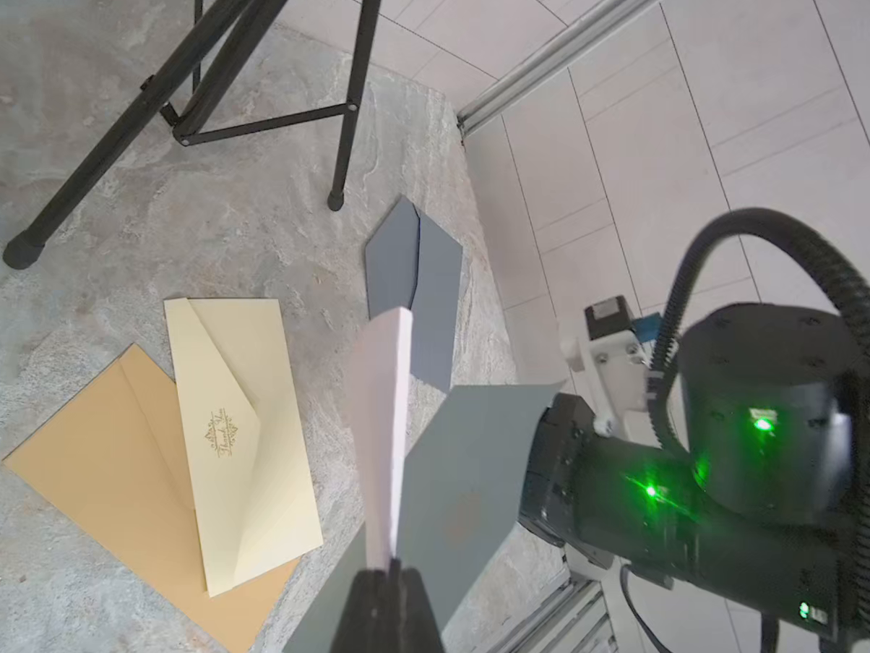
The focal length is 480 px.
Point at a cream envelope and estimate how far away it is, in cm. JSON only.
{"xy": [245, 442], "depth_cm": 41.4}
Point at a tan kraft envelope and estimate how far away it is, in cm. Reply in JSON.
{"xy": [105, 463], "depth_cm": 34.2}
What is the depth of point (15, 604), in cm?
29.3
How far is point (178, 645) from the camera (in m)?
0.34
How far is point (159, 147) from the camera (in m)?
0.43
